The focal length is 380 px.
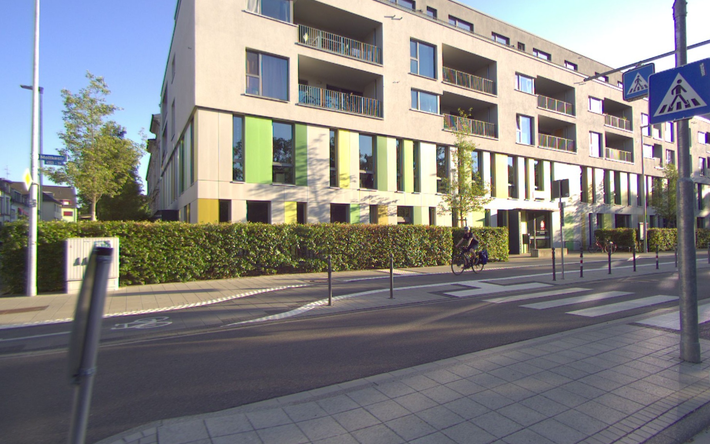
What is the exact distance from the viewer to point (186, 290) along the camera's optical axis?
9804mm

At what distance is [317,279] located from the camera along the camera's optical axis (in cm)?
1212

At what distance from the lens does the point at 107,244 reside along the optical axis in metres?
10.5

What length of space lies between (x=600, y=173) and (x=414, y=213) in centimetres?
2230

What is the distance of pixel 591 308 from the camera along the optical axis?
7187mm

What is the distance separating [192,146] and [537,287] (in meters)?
15.8

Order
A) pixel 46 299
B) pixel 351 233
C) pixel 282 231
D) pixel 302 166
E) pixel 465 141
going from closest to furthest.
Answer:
pixel 46 299 → pixel 282 231 → pixel 351 233 → pixel 302 166 → pixel 465 141

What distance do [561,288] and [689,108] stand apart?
6731 millimetres

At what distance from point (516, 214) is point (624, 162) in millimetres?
17404

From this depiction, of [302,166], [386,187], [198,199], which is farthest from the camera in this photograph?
[386,187]

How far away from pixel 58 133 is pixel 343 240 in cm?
994

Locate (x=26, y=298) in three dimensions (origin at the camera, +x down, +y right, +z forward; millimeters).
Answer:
(1738, -7809, 9121)

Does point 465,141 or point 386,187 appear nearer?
point 386,187

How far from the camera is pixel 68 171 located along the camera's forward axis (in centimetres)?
1139

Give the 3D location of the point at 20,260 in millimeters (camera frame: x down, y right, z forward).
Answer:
(971, -8725, 10017)

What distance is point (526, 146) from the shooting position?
89.7ft

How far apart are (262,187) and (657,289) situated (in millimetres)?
14689

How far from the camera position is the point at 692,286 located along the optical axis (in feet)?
32.1

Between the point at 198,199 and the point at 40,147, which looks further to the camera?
the point at 198,199

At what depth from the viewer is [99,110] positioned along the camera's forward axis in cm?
1255

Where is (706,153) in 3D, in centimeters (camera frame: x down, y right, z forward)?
(-798, 4238, 4512)

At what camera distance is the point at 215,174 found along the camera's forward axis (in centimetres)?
1648

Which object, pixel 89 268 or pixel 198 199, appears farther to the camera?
pixel 198 199
